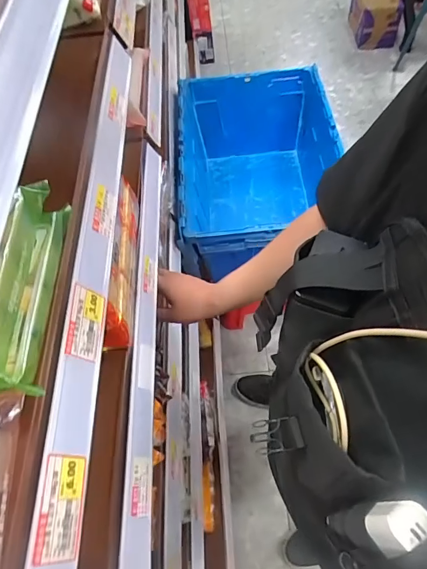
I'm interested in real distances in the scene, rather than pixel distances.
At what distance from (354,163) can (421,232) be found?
19.3 centimetres

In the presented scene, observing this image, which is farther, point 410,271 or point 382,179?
point 382,179

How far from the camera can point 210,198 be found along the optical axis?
54.13 inches

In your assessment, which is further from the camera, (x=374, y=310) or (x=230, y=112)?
(x=230, y=112)

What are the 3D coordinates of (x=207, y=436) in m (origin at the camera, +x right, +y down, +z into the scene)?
(-0.017, 0.431, 1.178)

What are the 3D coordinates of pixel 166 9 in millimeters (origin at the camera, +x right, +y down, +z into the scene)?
(-174, -1013, 1496)

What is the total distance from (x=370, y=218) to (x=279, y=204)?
1028 millimetres

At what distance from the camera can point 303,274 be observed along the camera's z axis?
307 millimetres

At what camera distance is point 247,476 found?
141.0 cm

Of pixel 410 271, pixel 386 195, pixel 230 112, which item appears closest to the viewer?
pixel 410 271

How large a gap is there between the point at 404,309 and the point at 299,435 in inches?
6.06

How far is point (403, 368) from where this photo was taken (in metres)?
0.259

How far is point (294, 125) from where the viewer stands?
1381 mm

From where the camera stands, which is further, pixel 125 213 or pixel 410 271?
pixel 125 213

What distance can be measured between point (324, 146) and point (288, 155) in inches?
12.98

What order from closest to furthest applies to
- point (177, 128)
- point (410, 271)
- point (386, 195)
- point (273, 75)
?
point (410, 271) → point (386, 195) → point (177, 128) → point (273, 75)

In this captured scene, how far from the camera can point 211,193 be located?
1384 millimetres

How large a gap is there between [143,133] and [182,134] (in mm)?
329

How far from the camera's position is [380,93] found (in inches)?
94.40

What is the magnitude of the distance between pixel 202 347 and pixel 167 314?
750mm

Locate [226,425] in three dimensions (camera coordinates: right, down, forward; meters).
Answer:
(0.046, 0.486, 1.435)

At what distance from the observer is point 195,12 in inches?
95.69

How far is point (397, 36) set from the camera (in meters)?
2.324
